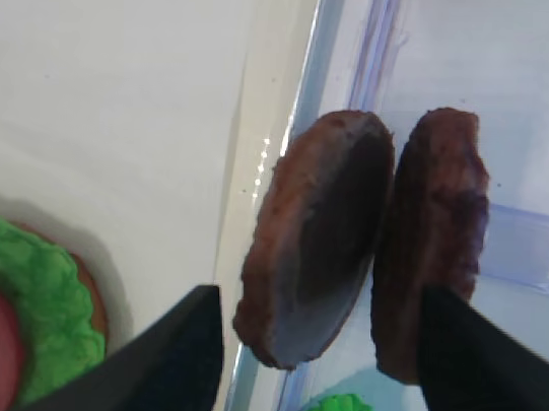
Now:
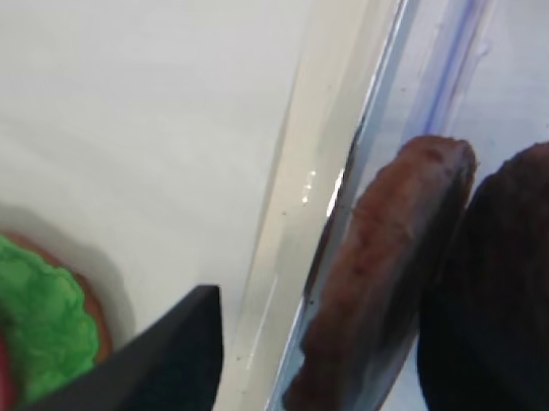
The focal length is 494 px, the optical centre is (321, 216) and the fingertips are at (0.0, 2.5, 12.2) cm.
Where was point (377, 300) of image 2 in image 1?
[291, 231]
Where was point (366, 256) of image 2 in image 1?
[280, 199]
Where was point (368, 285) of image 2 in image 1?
[283, 220]
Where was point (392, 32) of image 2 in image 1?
[315, 28]
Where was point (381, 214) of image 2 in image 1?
[291, 168]
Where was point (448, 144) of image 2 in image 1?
[353, 115]
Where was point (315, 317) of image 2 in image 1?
[248, 252]
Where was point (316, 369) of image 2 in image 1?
[251, 291]
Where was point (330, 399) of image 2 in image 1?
[264, 312]
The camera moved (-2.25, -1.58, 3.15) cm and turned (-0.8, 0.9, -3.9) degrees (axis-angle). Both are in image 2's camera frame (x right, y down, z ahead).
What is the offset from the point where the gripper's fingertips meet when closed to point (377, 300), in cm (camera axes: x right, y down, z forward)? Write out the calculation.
Same point in image 1: (291, 231)
Lens distortion: small
Corrected for the turn = (291, 231) rotated by (0.8, -0.9, 3.9) degrees = (283, 222)
Parallax in x = 283 - 377 = -94 px
Pixels from centre = 283 - 321 = -38 px
Depth = (focal length * move right - pixels from centre * move ahead) / parallax = (494 * (-2.25) - (-38) * 3.15) / (-94) = (-1111.5 - (-119.7)) / (-94) = -991.8 / (-94) = 10.6 cm
Right of the camera = (x - centre x) * depth / focal length = (377 - 321) * 10.6 / 494 = 1.2 cm
Down from the camera = (y - centre y) * depth / focal length = (300 - 216) * 10.6 / 494 = 1.8 cm
Offset = (right, down, depth) - fingertips = (1.2, 1.8, 10.6) - (0.0, 2.5, 12.2) = (1.2, -0.7, -1.6) cm
Between the fingers? maybe
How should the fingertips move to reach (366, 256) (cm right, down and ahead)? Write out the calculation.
Same point in image 1: (280, 199)
Lens distortion: small
Corrected for the turn = (280, 199) rotated by (0.8, -0.9, 3.9) degrees = (274, 189)
Parallax in x = 274 - 366 = -92 px
Pixels from centre = 274 - 321 = -47 px
Depth = (focal length * move right - pixels from centre * move ahead) / parallax = (494 * (-2.25) - (-47) * 3.15) / (-92) = (-1111.5 - (-148.05)) / (-92) = -963.45 / (-92) = 10.5 cm
Right of the camera = (x - centre x) * depth / focal length = (366 - 321) * 10.5 / 494 = 1.0 cm
Down from the camera = (y - centre y) * depth / focal length = (256 - 216) * 10.5 / 494 = 0.9 cm
Offset = (right, down, depth) - fingertips = (1.0, 0.9, 10.5) - (0.0, 2.5, 12.2) = (1.0, -1.6, -1.7) cm
Between the fingers? no
